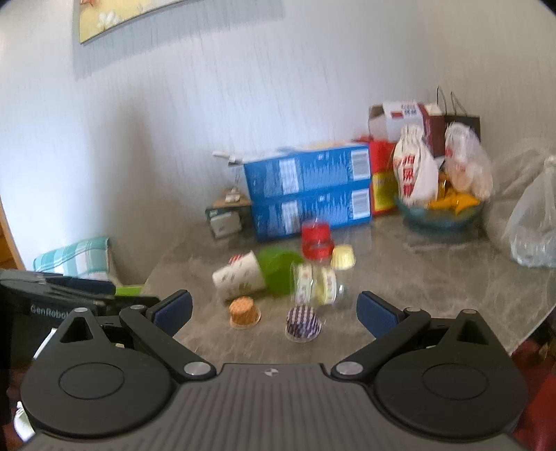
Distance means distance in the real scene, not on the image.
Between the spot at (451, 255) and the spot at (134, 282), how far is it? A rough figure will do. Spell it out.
one thousand twenty-seven millimetres
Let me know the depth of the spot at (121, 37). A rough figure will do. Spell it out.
five hundred eighty-four millimetres
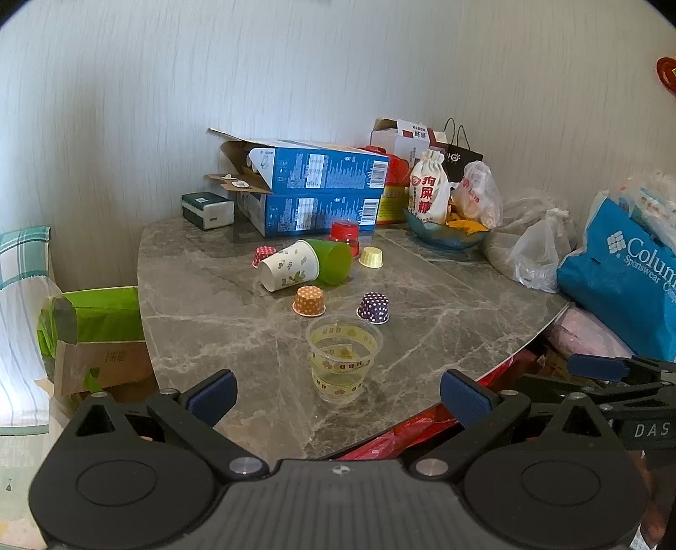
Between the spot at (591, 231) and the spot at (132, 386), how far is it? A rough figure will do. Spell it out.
one thousand eighty-nine millimetres
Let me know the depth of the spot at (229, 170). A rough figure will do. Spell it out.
seven hundred sixty-nine millimetres
